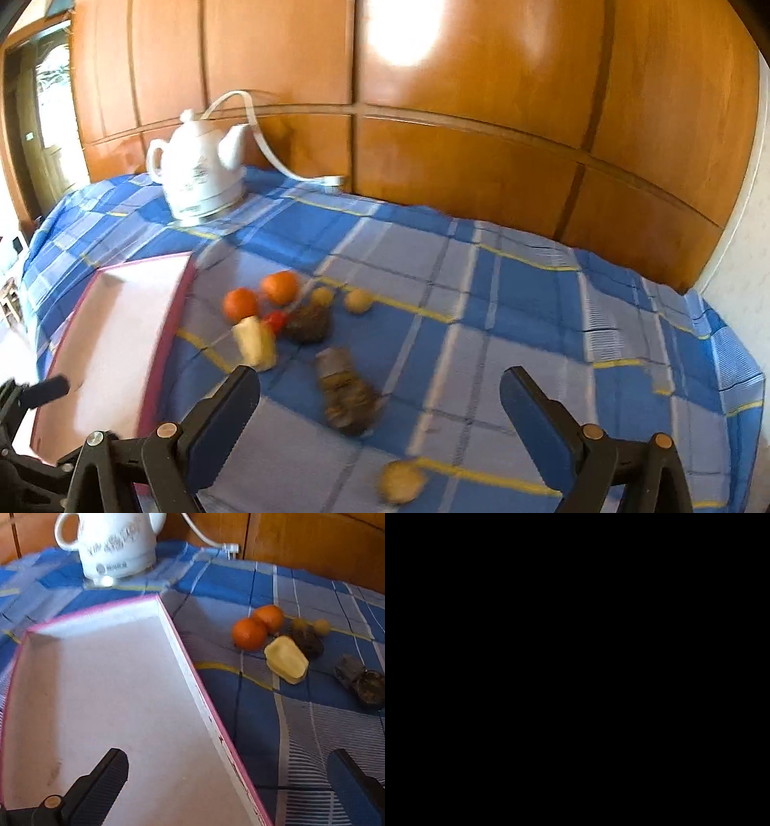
Which would the camera see as farther away: the white ceramic kettle at <116, 535> or point <305, 715>? The white ceramic kettle at <116, 535>
Estimate the camera's range to point <140, 533>. ~0.363 metres
Where along the depth axis is point <171, 726>, counting from the camera? ~0.202 metres
Please report the distance between the lens and point <259, 522>. ~0.453 metres
Depth of point <113, 577> from the viewer? ~0.396 metres
Which one's nearer, point <97, 824> or point <99, 675>? Point <97, 824>
